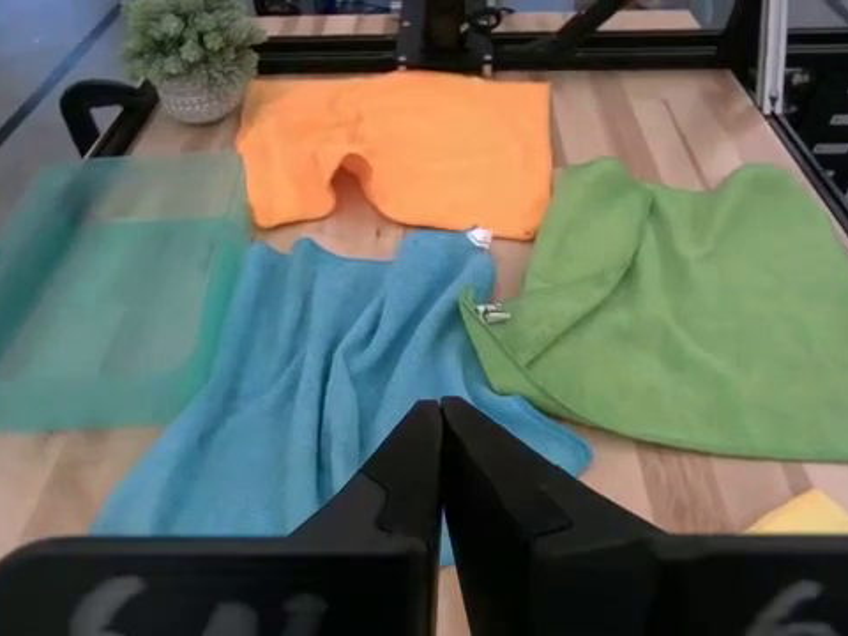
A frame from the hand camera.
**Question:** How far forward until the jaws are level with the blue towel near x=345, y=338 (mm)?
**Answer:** approximately 298 mm

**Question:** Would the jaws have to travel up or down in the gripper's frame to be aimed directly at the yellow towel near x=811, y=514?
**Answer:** down

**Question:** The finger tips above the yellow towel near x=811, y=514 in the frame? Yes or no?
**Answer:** yes

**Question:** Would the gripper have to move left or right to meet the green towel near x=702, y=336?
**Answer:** right

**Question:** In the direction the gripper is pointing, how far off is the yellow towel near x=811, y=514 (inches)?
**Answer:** approximately 7.3 in

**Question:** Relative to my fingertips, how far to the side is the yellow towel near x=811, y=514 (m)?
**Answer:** 0.248 m to the right

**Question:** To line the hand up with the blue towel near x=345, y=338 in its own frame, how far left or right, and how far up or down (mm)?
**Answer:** 39 mm to the left; 100 mm down

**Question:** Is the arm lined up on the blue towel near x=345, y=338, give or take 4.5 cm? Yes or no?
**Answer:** no

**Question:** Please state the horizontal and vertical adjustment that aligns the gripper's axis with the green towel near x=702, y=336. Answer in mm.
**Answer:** 235 mm to the right; 104 mm down

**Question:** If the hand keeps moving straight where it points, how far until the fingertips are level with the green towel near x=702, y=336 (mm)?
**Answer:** approximately 314 mm

